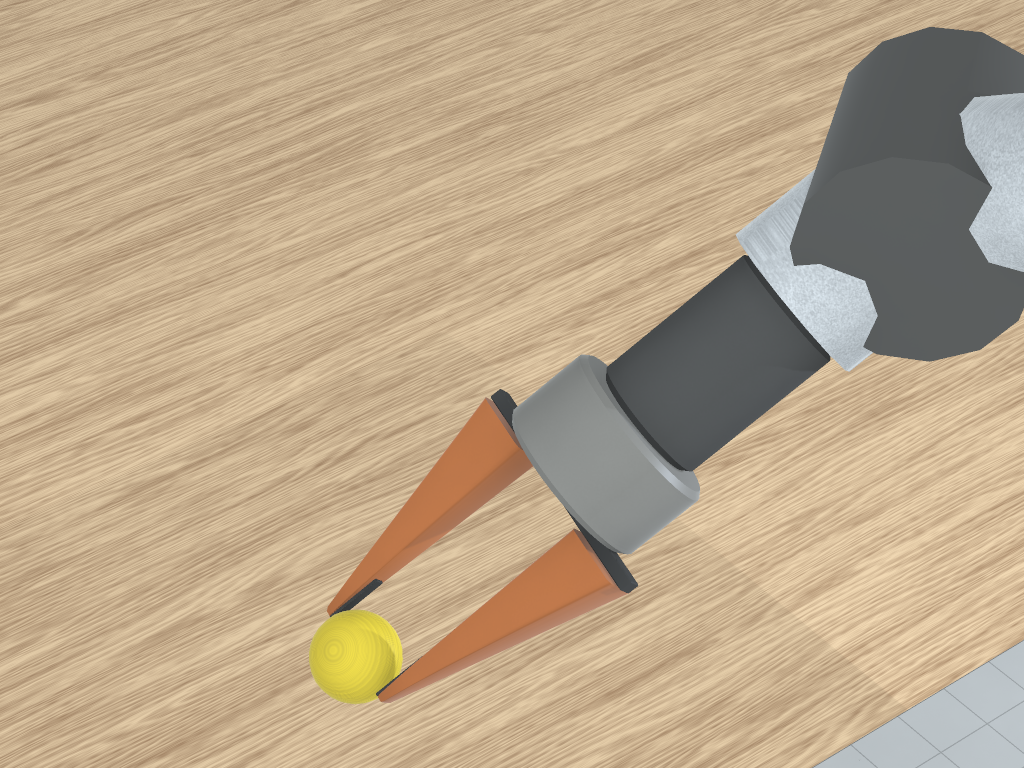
### Please estimate how far point (947, 411) lies from the ball @ (355, 656). Measure in mm.
2029 millimeters

### Please estimate how far point (770, 403) lies from point (667, 188). Measure in mm.
2429 millimeters

### Please estimate how far point (932, 247) lies from point (35, 693). Measure in mm.
1873 millimeters

